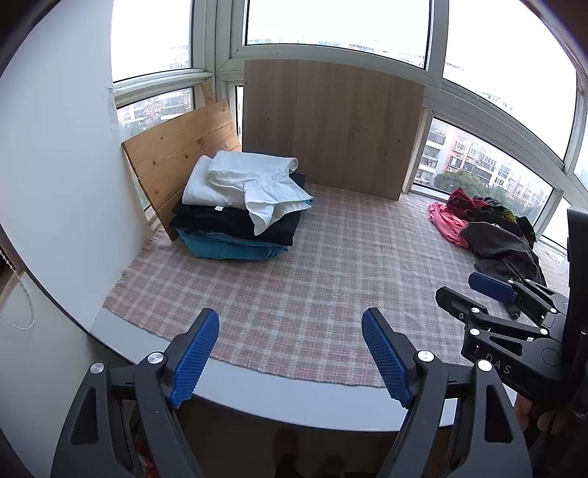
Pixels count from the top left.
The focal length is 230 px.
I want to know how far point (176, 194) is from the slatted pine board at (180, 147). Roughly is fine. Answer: 110 mm
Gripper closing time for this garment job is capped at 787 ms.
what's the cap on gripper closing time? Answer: 787 ms
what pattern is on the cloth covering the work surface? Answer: a plaid check
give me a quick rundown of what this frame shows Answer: A wide-angle view of a table by large windows, with a stack of folded clothes at the left, a loose pile of clothes at the right, wooden boards at the back and black-and-blue gripper fingers in front.
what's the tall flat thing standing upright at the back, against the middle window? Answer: It's a flat brown wood-grain panel.
